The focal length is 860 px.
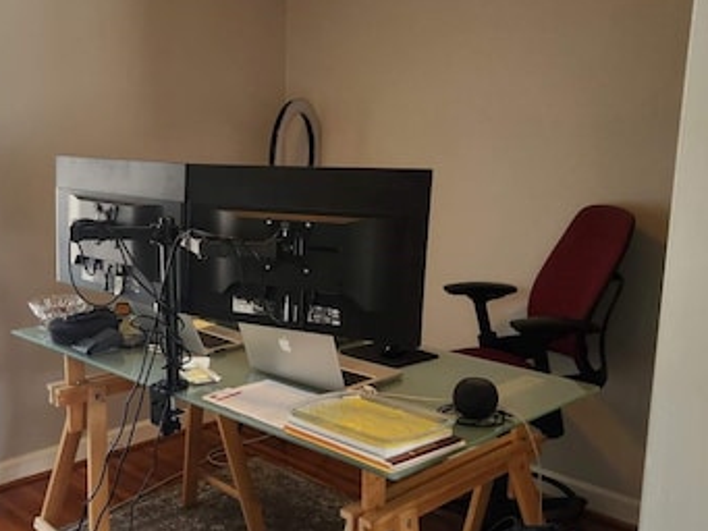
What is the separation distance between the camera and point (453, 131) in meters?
3.56

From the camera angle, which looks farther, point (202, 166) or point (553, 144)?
point (553, 144)

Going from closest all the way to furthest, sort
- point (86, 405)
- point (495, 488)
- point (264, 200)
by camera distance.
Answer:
1. point (264, 200)
2. point (86, 405)
3. point (495, 488)

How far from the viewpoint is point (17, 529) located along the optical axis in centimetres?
295

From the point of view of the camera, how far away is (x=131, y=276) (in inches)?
87.9

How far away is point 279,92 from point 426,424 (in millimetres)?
2619

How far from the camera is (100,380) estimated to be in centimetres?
254

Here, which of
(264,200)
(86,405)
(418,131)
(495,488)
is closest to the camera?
(264,200)

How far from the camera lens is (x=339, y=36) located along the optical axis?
3.92 metres

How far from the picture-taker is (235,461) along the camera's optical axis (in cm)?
284

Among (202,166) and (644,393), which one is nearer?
(202,166)

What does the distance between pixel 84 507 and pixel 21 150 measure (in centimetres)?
139

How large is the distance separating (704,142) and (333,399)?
40.5 inches

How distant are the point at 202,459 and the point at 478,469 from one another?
1738 millimetres

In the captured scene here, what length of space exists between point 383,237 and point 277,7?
2.51m

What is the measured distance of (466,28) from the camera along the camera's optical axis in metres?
3.48

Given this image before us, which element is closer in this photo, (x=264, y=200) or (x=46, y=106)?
(x=264, y=200)

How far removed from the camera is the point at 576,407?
3.37 metres

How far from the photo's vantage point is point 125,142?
11.7ft

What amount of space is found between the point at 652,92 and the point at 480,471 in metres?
1.57

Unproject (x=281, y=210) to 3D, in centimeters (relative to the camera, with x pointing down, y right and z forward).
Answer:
(-13, -17, 199)

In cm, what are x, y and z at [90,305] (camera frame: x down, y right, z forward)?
(13, -84, 264)

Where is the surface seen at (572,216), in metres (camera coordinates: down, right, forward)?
(-0.17, 0.78, 3.26)
